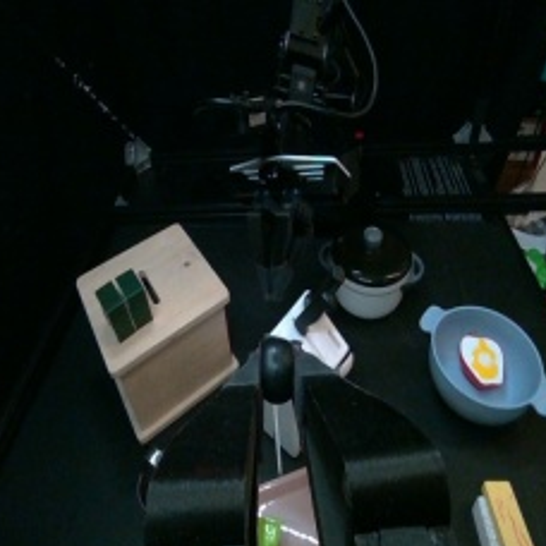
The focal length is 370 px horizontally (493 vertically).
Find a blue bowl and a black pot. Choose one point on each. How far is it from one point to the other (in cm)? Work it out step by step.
Blue bowl: at (451, 358), depth ≈ 47.0 cm
Black pot: at (374, 278), depth ≈ 50.0 cm
Offset in the image plane ≈ 11.7 cm
Depth offset = 50.0 - 47.0 = 3.0 cm
Straight-line distance = √(offset in the image plane² + depth offset²) = √(11.7² + 3.0²) = 12.1 cm
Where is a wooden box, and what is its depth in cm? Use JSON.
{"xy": [159, 324], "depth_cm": 41.6}
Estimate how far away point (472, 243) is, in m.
0.619
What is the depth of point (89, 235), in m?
0.667
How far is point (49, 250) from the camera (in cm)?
56.9
